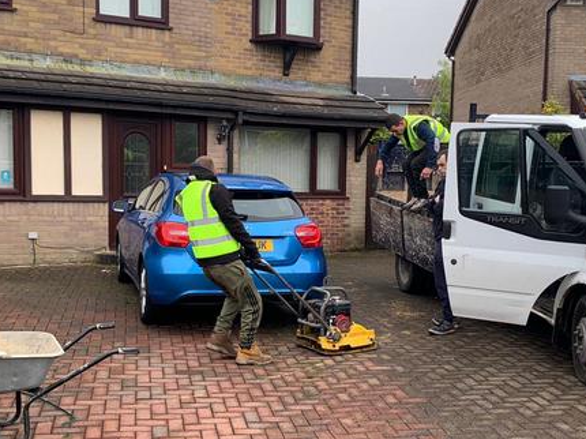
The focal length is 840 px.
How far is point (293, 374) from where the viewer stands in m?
6.97

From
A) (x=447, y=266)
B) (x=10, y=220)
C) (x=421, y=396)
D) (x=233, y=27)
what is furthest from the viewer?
(x=233, y=27)

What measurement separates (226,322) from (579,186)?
3.17 m

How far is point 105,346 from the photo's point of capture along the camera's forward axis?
783 centimetres

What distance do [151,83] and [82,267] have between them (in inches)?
136

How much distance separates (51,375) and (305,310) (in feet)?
8.10

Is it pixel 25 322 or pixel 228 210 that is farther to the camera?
pixel 25 322

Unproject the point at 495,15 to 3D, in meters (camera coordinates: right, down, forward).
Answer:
(6.28, -6.31, 26.72)

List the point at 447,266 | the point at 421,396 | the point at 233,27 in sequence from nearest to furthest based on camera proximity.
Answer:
the point at 421,396
the point at 447,266
the point at 233,27

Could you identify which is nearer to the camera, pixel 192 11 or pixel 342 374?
pixel 342 374

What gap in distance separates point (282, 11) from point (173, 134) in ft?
10.6

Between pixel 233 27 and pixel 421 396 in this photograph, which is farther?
pixel 233 27

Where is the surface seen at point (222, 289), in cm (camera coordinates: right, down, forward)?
(-64, 64, 763)

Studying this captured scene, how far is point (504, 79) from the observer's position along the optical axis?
2566cm

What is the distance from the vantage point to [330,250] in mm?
16430

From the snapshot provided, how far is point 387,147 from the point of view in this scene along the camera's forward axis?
1146 cm

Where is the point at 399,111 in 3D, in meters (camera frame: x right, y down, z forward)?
(9.04, -9.12, 72.11)

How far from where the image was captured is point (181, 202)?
753 centimetres

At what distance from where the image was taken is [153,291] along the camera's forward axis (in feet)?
27.4

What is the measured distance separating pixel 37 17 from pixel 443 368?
9.97 meters

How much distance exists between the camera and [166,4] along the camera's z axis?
15341 mm

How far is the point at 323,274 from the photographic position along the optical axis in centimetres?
871

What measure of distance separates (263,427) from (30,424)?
1.53 m
